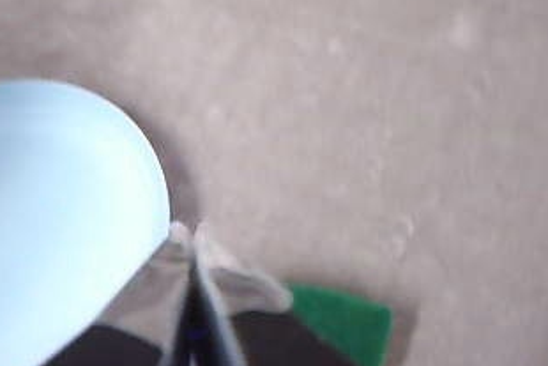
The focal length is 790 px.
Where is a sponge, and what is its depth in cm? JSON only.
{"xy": [343, 326], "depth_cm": 36.3}
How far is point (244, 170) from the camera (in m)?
0.454
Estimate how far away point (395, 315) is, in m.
0.395
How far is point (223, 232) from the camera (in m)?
0.436
